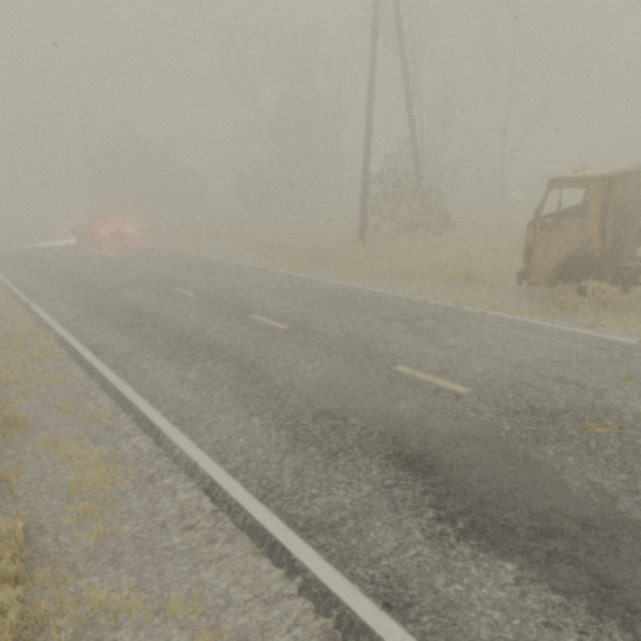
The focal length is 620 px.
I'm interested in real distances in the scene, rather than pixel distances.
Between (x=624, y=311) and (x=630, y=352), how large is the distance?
3220 millimetres

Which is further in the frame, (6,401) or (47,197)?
(47,197)

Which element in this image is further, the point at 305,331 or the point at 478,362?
the point at 305,331

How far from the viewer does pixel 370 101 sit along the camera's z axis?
73.7 feet

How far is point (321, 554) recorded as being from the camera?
545 centimetres

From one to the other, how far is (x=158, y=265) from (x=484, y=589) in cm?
1996

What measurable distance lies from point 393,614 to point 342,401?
4.21m

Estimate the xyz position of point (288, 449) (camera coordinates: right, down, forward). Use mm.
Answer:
(-409, 1600, 7456)

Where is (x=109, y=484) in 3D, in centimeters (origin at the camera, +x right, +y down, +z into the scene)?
(-262, 204, 733)

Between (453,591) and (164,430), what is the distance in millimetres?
4935

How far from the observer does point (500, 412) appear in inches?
311

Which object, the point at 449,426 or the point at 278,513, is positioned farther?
the point at 449,426

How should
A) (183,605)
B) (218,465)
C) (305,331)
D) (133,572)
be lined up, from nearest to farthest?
1. (183,605)
2. (133,572)
3. (218,465)
4. (305,331)

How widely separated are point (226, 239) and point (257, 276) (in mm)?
12921

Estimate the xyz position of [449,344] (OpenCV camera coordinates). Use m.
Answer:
(2.15, 0.47, 10.79)

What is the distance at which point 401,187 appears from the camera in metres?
24.8

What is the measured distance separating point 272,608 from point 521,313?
9.41 metres

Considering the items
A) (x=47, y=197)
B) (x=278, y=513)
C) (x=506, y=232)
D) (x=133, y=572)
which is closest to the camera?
(x=133, y=572)
